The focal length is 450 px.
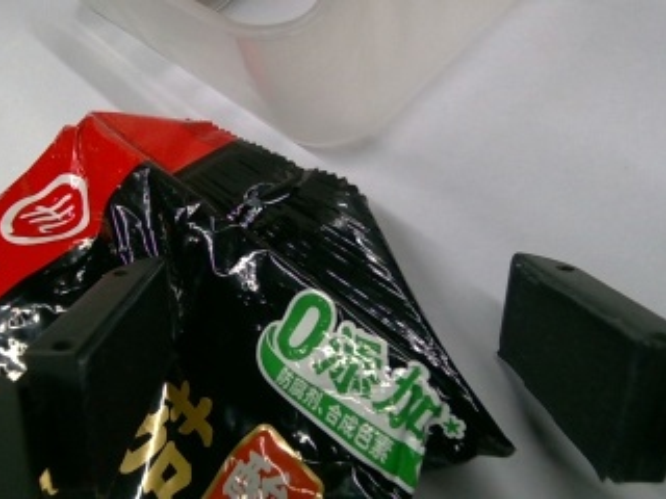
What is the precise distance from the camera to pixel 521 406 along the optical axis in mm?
100

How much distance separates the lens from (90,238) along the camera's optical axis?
107mm

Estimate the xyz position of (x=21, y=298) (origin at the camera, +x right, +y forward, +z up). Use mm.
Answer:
(-75, 103, -12)

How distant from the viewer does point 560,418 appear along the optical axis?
0.253ft

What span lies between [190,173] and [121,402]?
68mm

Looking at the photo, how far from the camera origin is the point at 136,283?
0.238 ft

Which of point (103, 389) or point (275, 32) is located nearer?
point (103, 389)

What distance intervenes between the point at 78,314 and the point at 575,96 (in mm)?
139

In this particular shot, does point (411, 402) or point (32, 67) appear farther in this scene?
point (32, 67)

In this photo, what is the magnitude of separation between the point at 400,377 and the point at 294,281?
2.6 cm

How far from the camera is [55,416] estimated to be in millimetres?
56

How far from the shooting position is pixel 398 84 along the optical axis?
0.432 ft

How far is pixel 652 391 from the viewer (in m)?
0.06

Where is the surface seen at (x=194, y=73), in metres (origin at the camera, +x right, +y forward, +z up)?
(-0.054, 0.173, 0.069)

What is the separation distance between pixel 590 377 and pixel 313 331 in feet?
0.14

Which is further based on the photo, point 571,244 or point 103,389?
point 571,244

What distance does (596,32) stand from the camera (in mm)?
144
